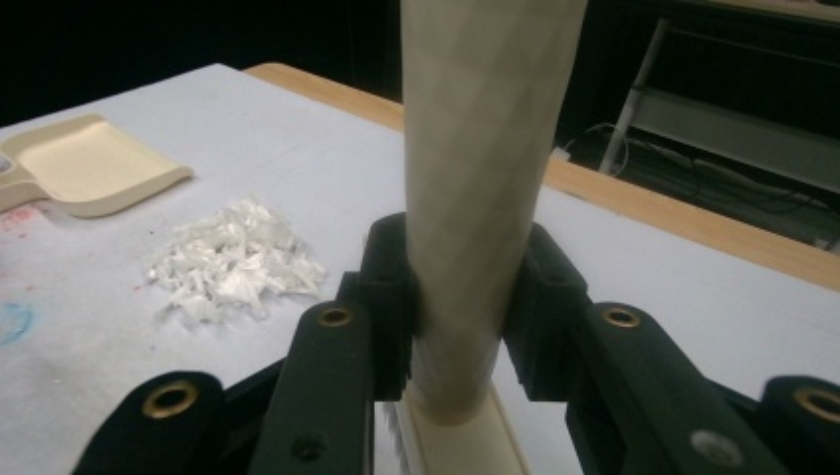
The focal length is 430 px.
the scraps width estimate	9.7 centimetres
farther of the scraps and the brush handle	The scraps
